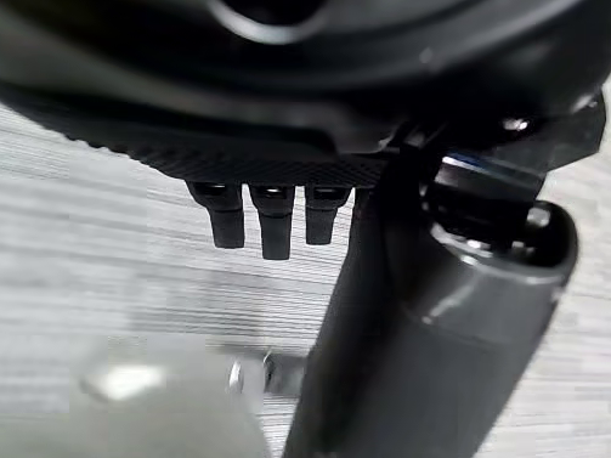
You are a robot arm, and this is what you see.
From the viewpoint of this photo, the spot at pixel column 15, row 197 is 0.481 meters away.
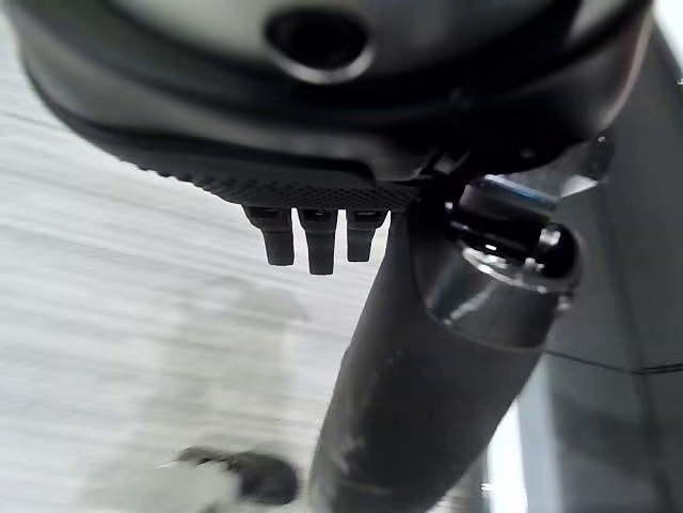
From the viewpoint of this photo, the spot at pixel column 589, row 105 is 0.048 meters away.
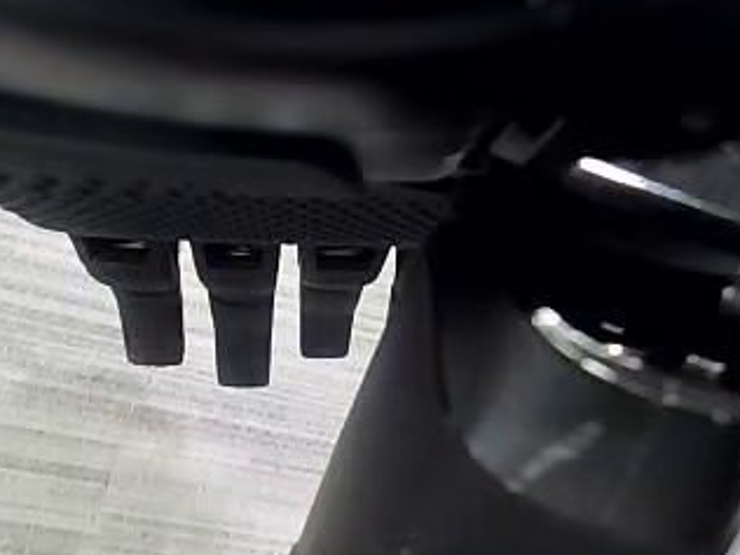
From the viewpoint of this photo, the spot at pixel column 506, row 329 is 0.067 meters away.
